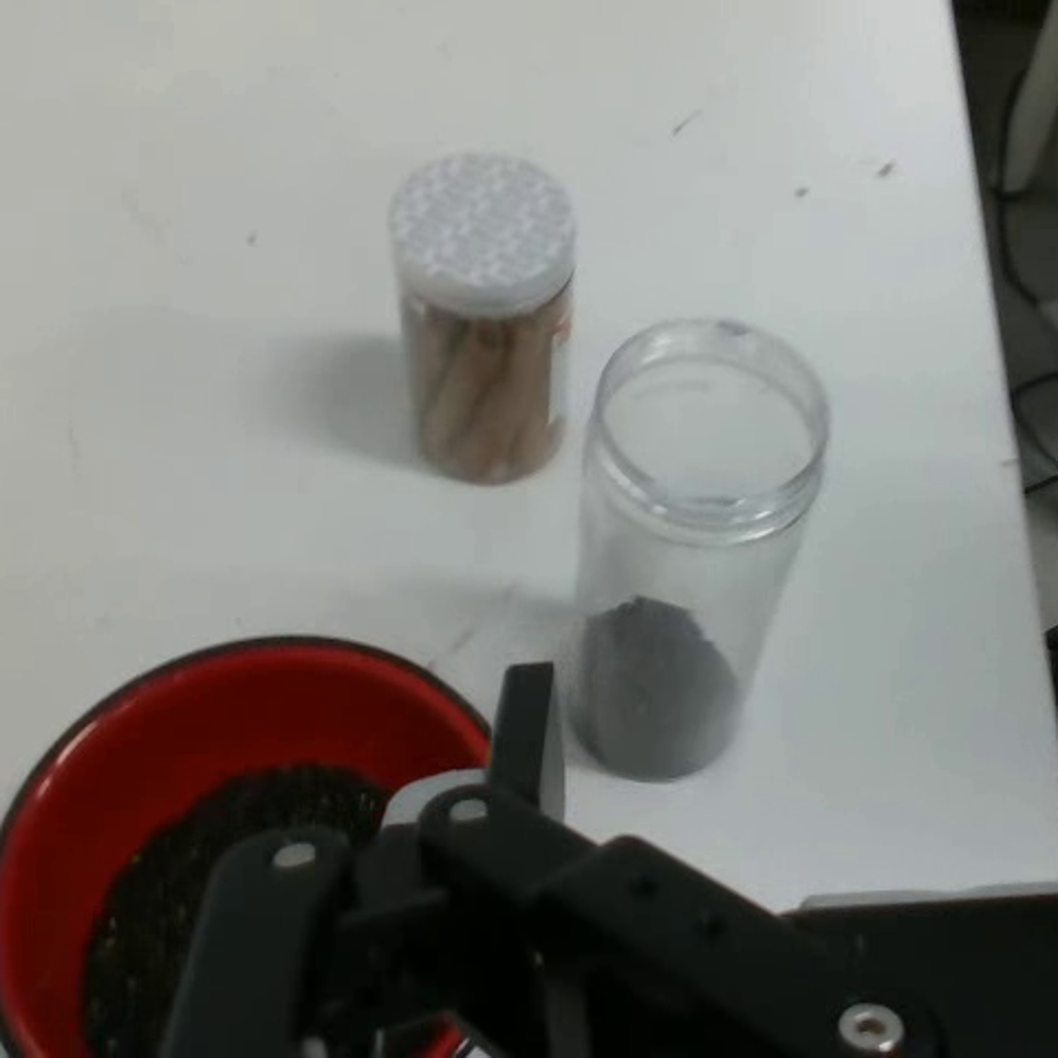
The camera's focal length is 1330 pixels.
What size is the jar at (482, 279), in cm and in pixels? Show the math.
Physical size ≈ 12.8 cm
Edge pixels: (482, 155), (482, 481)
Apparent size = 481 − 155 = 326 px
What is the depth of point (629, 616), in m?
0.380
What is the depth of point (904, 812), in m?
0.473
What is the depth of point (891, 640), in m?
0.511
